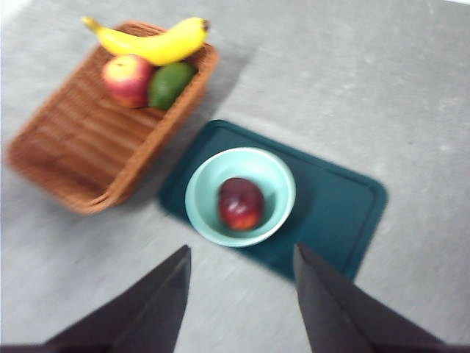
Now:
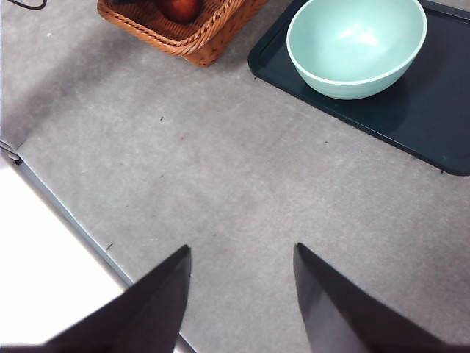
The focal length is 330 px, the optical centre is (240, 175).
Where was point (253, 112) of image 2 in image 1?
[164, 252]
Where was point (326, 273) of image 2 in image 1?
on the gripper
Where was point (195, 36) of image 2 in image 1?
[101, 198]
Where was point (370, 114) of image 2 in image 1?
[260, 250]
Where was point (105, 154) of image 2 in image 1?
[20, 305]
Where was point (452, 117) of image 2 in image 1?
[319, 251]
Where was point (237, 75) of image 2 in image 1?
[148, 213]
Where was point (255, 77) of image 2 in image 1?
[164, 216]
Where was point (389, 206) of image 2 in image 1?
[281, 335]
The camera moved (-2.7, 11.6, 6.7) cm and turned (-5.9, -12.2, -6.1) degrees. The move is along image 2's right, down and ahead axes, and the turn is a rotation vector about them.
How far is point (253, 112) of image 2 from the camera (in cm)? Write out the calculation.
Same point in image 1: (164, 252)
Lens distortion: small
Corrected for the turn = (164, 252) rotated by (5.9, 12.2, 6.1) degrees = (231, 211)
Disparity in y = 211 - 112 = 99 px
Pixels from centre = 211 - 175 = 36 px
Depth = (focal length * move down - pixels from centre * move ahead) / disparity = (330 * 11.6 - 36 * 6.7) / 99 = (3828 - 241.2) / 99 = 3586.8 / 99 = 36.2 cm
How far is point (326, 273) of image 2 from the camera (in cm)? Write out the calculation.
Same point in image 1: it moves with the camera, so can't triangulate
Estimated depth ≈ 9.7 cm
